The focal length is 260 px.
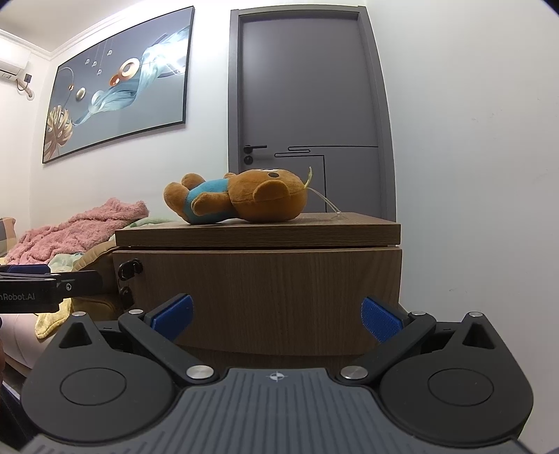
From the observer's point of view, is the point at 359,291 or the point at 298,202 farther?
the point at 298,202

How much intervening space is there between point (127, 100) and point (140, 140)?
338 millimetres

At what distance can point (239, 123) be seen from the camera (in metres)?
1.392

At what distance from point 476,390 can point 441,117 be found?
3.309 feet

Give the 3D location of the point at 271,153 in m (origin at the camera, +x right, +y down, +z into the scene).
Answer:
(-0.047, -0.464, 1.451)

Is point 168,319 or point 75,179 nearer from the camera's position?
point 168,319

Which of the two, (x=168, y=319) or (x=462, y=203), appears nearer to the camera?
(x=168, y=319)

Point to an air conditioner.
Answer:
(12, 60)

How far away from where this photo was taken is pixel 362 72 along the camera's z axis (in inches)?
52.96

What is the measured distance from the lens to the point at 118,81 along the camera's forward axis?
1.361 metres

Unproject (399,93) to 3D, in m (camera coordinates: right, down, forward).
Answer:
(0.612, -0.720, 1.100)

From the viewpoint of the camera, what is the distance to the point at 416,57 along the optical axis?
0.808 meters

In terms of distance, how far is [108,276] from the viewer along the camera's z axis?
0.346 m

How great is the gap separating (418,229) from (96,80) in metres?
2.363

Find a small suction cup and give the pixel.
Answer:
(336, 214)

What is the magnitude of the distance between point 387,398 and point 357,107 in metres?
1.616

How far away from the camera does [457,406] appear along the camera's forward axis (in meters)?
0.037

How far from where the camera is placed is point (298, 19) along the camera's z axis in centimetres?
131.0

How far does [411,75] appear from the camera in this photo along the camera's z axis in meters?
0.909
